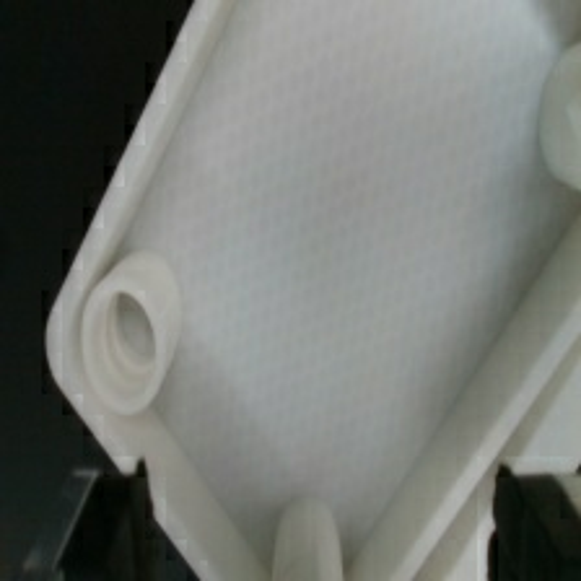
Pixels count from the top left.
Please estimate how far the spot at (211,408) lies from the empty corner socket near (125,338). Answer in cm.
Approx. 4.3cm.
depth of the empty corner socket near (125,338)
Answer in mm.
Approx. 187mm.
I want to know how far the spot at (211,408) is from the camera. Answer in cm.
Approx. 19.6cm.
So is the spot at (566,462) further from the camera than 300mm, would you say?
No.
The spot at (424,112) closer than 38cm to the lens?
Yes.
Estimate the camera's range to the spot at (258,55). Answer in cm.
Approx. 17.1cm.
